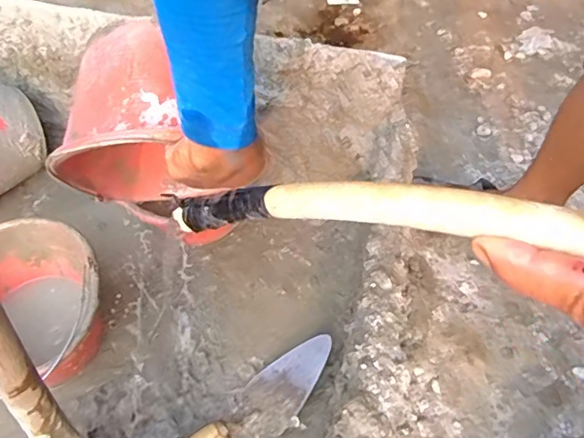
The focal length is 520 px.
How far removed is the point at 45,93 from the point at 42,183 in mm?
177

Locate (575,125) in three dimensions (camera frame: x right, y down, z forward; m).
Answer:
(0.370, -0.122, 0.692)

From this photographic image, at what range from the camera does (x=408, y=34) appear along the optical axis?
1470 millimetres

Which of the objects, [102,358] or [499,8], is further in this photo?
[499,8]

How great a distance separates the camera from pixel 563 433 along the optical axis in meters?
0.685

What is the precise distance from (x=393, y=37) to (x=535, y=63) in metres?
0.383

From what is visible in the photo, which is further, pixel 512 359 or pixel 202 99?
pixel 512 359

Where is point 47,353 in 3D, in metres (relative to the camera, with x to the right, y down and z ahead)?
(-0.364, 0.200, 0.764)

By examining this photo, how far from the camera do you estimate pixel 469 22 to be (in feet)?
5.069

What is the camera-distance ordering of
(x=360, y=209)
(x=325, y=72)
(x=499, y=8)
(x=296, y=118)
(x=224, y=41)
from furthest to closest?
1. (x=499, y=8)
2. (x=296, y=118)
3. (x=325, y=72)
4. (x=224, y=41)
5. (x=360, y=209)

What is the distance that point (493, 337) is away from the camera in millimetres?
776

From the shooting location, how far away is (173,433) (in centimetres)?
72.9

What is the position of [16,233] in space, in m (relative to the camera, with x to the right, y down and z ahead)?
(-0.421, 0.023, 0.783)

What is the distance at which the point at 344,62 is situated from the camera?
80.6 centimetres

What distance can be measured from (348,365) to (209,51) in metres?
0.410

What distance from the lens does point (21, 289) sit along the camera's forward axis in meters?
0.828

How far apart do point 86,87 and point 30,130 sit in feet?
1.554

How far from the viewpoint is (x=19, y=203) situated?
98.7cm

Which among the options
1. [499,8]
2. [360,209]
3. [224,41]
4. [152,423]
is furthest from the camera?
[499,8]

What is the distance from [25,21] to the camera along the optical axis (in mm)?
913

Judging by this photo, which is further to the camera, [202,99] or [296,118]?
[296,118]

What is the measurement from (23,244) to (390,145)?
58.4cm

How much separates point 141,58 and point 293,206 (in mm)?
333
